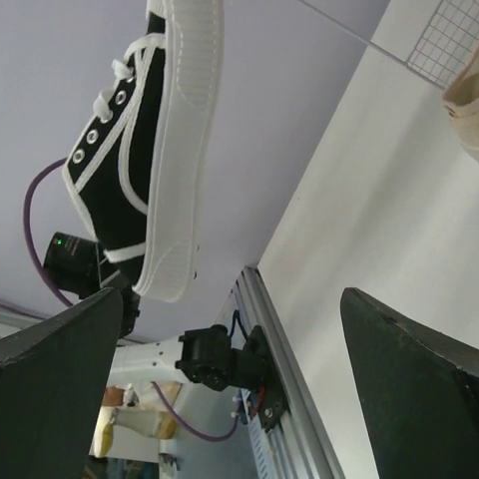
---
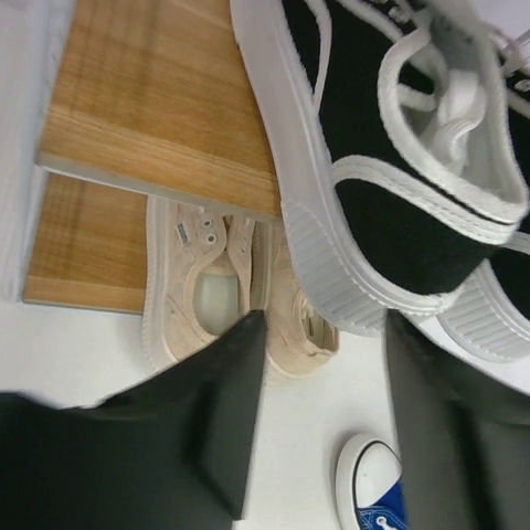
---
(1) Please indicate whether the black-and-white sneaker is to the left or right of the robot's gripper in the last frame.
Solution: right
